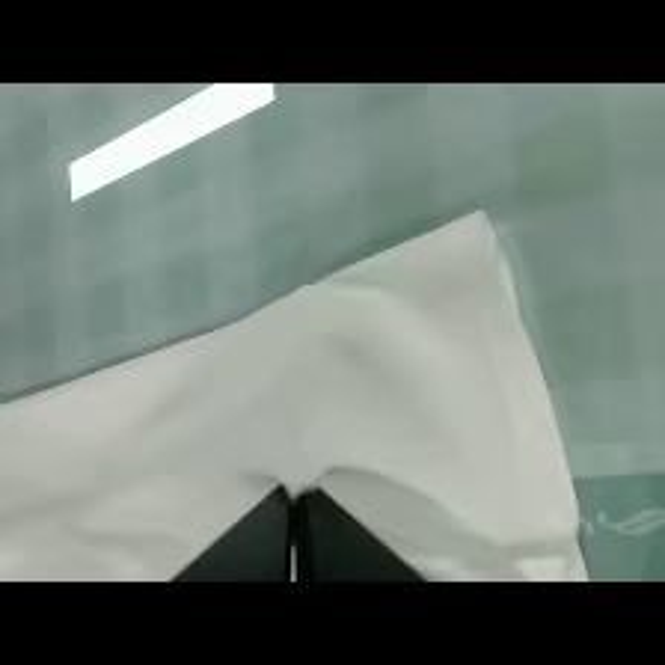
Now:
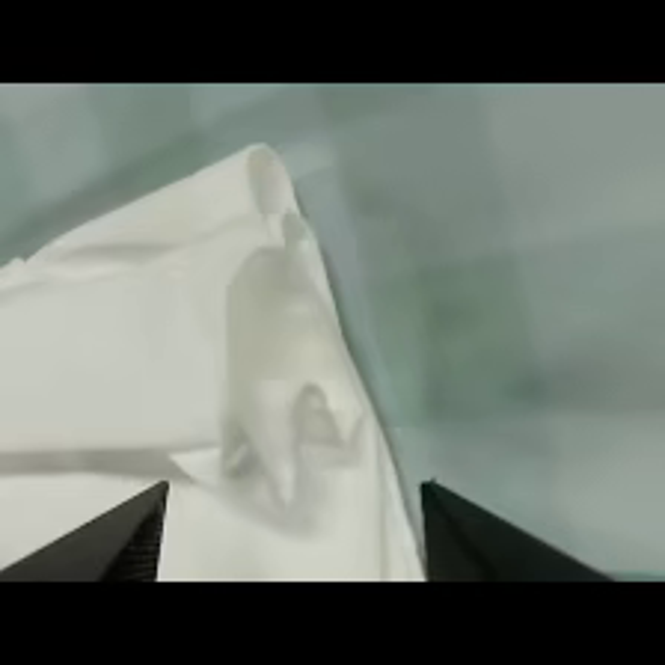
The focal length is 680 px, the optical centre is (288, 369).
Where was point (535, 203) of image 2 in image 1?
[645, 236]
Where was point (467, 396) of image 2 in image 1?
[595, 350]
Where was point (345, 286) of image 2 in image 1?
[520, 286]
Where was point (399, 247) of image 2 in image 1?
[558, 262]
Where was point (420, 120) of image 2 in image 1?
[578, 193]
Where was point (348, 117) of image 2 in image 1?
[534, 192]
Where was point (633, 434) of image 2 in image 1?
out of view
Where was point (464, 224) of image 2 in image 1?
[601, 248]
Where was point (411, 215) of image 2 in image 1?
[567, 244]
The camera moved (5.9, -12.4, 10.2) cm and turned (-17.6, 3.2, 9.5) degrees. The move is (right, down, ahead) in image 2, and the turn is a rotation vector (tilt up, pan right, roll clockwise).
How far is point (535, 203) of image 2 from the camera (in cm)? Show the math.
Same point in image 1: (645, 236)
Lens distortion: small
Without the rotation = (645, 236) rotated by (17.6, -3.2, -9.5) degrees = (593, -58)
Shift in y = -58 - 203 = -261 px
Pixels from centre = -58 - 369 = -427 px
Depth = (focal length · move down - pixels from centre · move ahead) / shift = (680 · (-12.4) - (-427) · 10.2) / (-261) = (-8432 - (-4355.4)) / (-261) = -4076.6 / (-261) = 15.6 cm
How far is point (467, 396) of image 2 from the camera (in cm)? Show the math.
Same point in image 1: (595, 350)
Lens distortion: small
Without the rotation = (595, 350) rotated by (17.6, -3.2, -9.5) degrees = (544, 85)
Shift in y = 85 - 396 = -311 px
Pixels from centre = 85 - 369 = -284 px
Depth = (focal length · move down - pixels from centre · move ahead) / shift = (680 · (-12.4) - (-284) · 10.2) / (-311) = (-8432 - (-2896.8)) / (-311) = -5535.2 / (-311) = 17.8 cm
